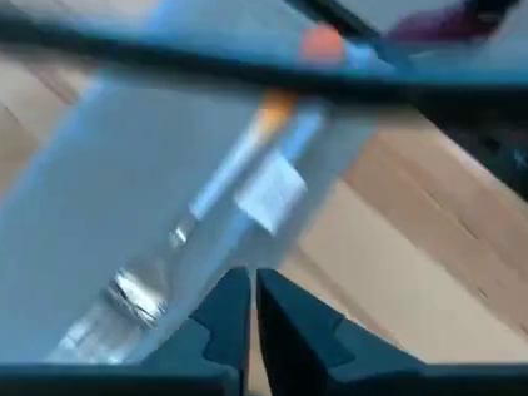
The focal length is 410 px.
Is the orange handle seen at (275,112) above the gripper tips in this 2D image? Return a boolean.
True.
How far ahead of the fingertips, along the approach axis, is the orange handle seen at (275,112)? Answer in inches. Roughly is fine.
Still 4 in.
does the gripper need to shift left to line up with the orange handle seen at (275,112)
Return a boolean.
False
